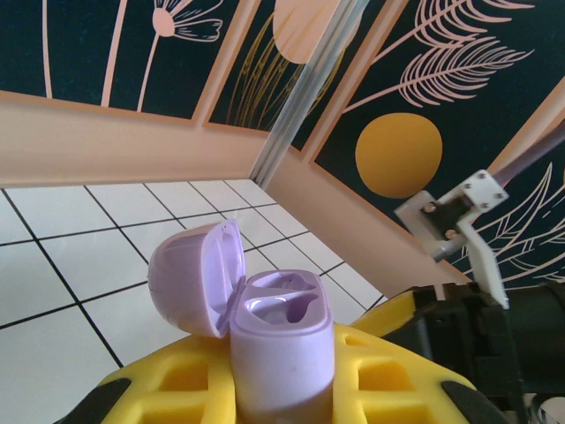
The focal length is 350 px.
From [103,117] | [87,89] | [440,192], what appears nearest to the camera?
[87,89]

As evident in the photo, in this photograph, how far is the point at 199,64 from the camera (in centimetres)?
56.7

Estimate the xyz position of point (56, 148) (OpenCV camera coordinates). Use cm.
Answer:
(-31.0, -9.0, 47.9)

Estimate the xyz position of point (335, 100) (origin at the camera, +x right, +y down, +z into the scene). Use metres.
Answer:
(0.122, -0.255, 0.781)

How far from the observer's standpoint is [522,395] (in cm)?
16.0

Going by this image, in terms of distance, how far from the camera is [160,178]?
25.99 inches

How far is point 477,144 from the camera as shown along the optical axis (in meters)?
0.640

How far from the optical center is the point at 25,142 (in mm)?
444

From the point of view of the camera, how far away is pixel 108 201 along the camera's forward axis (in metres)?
0.505

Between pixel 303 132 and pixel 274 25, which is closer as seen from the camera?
pixel 274 25

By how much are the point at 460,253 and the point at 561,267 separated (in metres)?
0.155

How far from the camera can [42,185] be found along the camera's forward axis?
48.8cm

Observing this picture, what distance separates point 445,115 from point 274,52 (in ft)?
1.147

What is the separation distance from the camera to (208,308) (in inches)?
2.58

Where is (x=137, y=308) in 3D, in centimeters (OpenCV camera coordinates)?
(-15.7, 10.4, 38.1)

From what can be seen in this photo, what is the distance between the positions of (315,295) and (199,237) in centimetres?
2.8

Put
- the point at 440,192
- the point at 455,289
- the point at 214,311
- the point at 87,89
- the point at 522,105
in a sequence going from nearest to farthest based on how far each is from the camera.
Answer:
the point at 214,311 < the point at 455,289 < the point at 87,89 < the point at 522,105 < the point at 440,192

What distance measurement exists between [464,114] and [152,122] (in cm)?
56.0

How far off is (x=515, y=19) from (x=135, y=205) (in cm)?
69.9

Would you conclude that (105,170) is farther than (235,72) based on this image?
No

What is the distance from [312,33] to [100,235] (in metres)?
0.572

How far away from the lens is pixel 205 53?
560 mm

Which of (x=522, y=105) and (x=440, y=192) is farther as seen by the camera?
(x=440, y=192)
